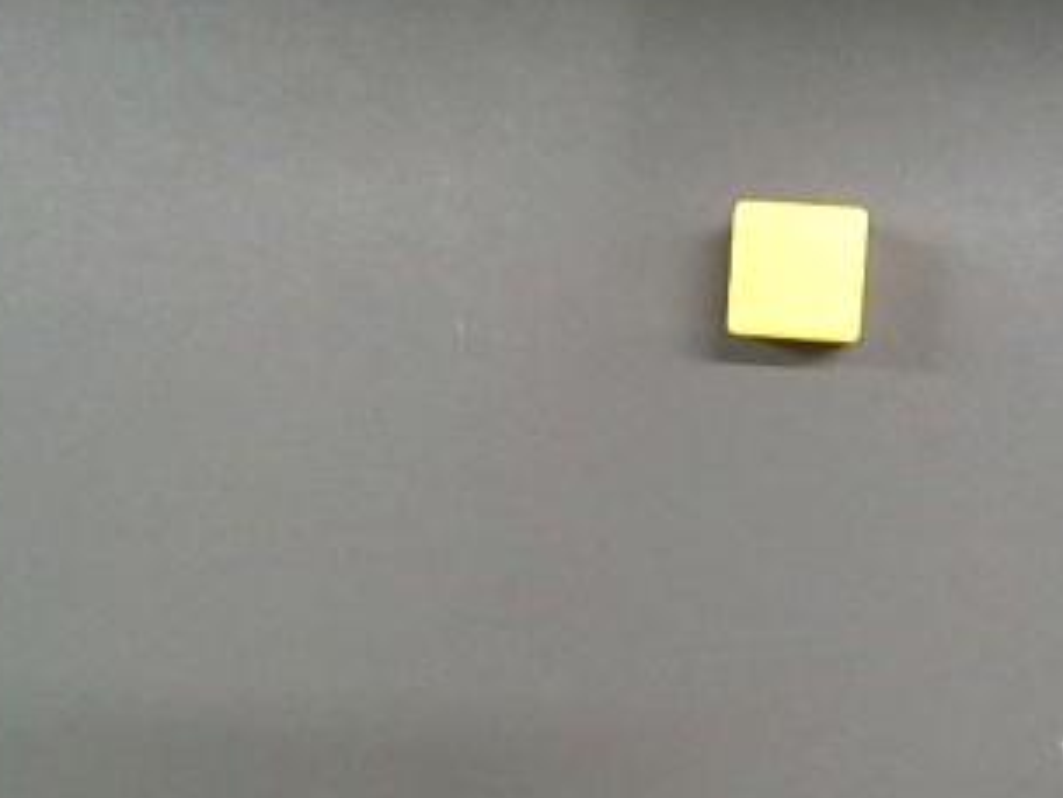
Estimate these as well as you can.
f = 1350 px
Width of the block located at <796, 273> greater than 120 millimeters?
no
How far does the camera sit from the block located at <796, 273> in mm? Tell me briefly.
503 millimeters, roughly.
